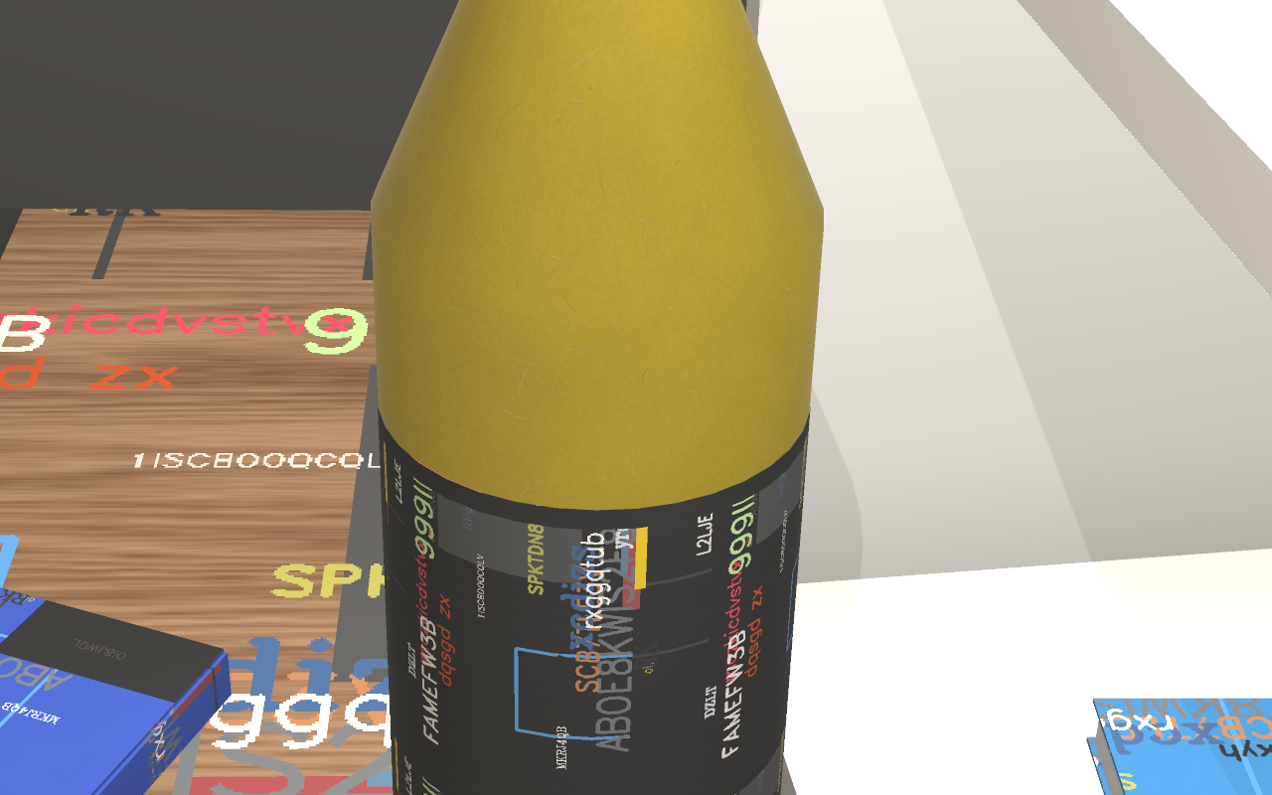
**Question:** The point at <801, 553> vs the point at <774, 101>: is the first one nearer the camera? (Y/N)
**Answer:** N.

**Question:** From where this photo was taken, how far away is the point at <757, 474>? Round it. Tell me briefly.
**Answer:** The camera is 0.37 m from the point at <757, 474>.

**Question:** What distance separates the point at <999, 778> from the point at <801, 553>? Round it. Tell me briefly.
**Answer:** Best guess: 0.09 m.

